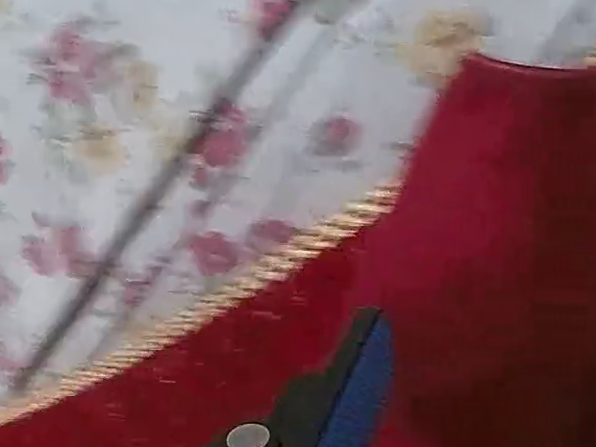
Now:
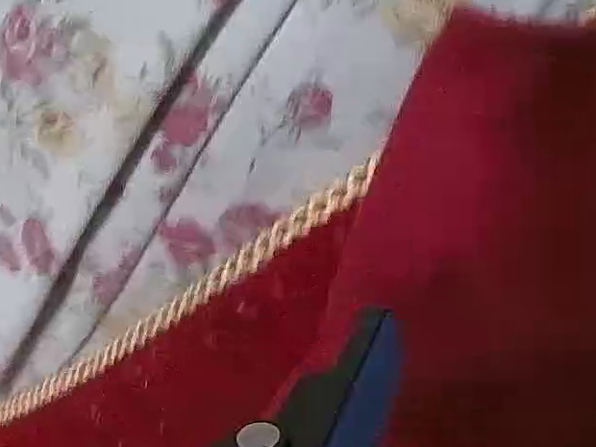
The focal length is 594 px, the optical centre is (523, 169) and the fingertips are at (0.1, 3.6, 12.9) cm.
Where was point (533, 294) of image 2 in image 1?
[524, 302]
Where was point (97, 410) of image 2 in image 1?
[112, 409]
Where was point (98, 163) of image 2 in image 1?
[135, 178]
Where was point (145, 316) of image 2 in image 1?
[165, 321]
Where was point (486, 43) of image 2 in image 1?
[492, 86]
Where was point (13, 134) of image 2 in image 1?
[51, 146]
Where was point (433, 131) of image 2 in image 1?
[442, 161]
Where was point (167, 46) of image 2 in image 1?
[205, 76]
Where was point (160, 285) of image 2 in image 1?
[185, 292]
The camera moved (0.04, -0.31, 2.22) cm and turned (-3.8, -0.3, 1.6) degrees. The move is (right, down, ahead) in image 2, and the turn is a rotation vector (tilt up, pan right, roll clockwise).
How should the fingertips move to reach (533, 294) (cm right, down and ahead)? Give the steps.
Same point in image 1: (524, 302)
Lens distortion: small
Without the rotation = (524, 302) rotated by (3.8, 0.3, -1.6) degrees = (530, 261)
Parallax in y = 261 − 294 = -33 px
Pixels from centre = 261 − 169 = 92 px
Depth = (focal length × move down − pixels from centre × move ahead) / parallax = (594 × (-0.31) − 92 × 2.22) / (-33) = (-184.14 − 204.24) / (-33) = -388.38 / (-33) = 11.8 cm
Right of the camera = (x − centre x) × depth / focal length = (533 − 523) × 11.8 / 594 = 0.2 cm
Down from the camera = (y − centre y) × depth / focal length = (294 − 169) × 11.8 / 594 = 2.5 cm
Offset = (right, down, depth) − fingertips = (0.2, 2.5, 11.8) − (0.1, 3.6, 12.9) = (0.1, -1.1, -1.1) cm
Between the fingers? maybe
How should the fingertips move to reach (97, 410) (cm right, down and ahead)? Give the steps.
Same point in image 1: (112, 409)
Lens distortion: too large to triangulate
Depth by eye ≈ 18.3 cm
Right of the camera ≈ -17.6 cm
Down from the camera ≈ 9.9 cm
Offset = (right, down, depth) − fingertips = (-17.6, 9.9, 18.3) − (0.1, 3.6, 12.9) = (-17.7, 6.3, 5.4) cm
Between the fingers? no
